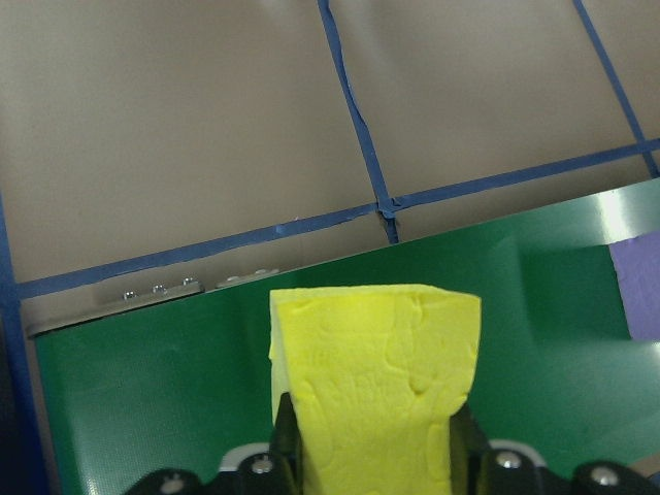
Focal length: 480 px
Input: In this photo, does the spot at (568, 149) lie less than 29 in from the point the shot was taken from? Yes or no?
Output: yes
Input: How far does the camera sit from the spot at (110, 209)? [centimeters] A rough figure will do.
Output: Its depth is about 31 cm.
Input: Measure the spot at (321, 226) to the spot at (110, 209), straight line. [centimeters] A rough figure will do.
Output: Looks like 14 cm.
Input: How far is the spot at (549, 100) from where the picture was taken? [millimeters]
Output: That's 393 mm.
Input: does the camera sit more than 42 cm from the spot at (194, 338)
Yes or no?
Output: no
